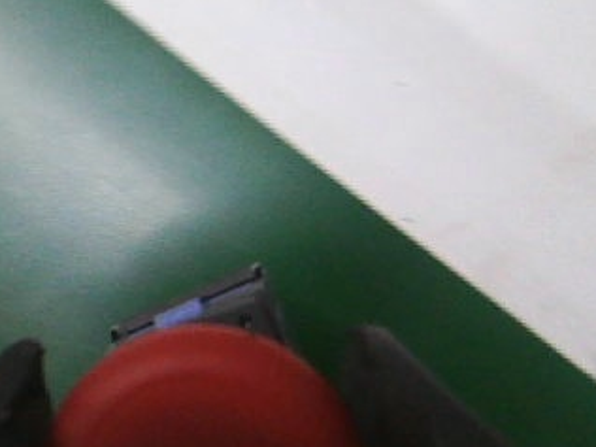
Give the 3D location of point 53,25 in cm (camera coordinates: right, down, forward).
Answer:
(-6.0, -4.9, 22.3)

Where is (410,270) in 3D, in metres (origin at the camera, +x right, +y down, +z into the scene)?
(0.026, 0.011, 0.226)

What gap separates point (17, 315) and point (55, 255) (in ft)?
0.055

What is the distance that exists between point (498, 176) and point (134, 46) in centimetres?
13.3

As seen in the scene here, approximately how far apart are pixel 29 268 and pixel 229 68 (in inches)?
4.19

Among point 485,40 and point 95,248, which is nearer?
point 95,248

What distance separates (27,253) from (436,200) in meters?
0.136

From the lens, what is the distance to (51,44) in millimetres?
222

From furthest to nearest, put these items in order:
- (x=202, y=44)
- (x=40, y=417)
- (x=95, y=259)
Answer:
(x=202, y=44)
(x=95, y=259)
(x=40, y=417)

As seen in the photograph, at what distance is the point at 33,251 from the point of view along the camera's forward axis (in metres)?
0.220

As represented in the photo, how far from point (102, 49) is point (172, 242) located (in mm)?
51

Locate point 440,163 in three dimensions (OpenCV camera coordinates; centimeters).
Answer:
(4.5, -1.9, 30.1)

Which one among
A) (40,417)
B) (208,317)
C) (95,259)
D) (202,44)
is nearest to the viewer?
(40,417)

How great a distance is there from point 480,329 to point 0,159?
12.1 cm

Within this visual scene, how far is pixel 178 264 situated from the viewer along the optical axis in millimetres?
222

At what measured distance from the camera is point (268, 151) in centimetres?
22.5

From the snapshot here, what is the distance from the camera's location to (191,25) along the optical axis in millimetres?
295

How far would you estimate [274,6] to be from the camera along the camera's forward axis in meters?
0.298

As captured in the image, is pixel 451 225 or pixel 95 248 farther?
pixel 451 225

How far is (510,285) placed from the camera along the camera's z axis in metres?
0.302

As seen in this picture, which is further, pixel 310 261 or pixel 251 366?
pixel 310 261

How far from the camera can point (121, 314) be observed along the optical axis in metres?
0.221

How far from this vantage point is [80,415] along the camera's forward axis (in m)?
0.103
